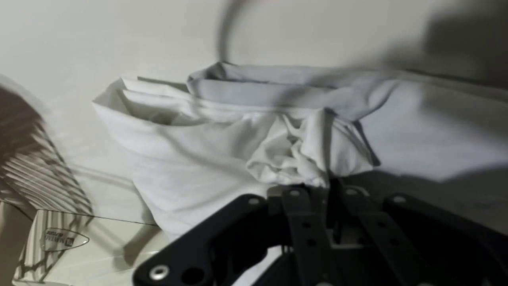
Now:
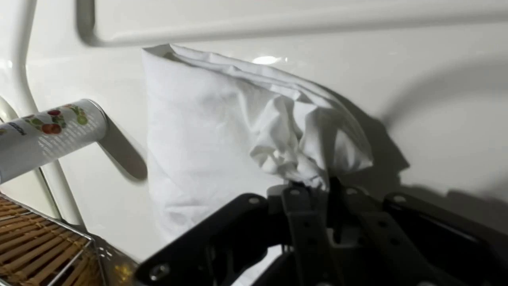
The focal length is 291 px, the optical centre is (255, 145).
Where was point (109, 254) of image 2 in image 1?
out of view
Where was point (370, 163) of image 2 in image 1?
moved
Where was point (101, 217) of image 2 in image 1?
out of view
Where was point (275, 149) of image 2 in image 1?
moved
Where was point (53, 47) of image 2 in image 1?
out of view
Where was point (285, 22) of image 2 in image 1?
out of view
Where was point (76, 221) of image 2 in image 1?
out of view
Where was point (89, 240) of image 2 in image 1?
out of view
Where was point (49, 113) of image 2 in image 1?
out of view
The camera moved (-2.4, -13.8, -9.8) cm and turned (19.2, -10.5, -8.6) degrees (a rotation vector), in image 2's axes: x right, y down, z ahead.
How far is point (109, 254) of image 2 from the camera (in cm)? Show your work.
Match in image 1: out of view, so can't triangulate
Depth ≈ 38.5 cm
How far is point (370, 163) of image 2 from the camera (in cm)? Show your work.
Match in image 1: it moved, so can't triangulate
Depth ≈ 15.1 cm
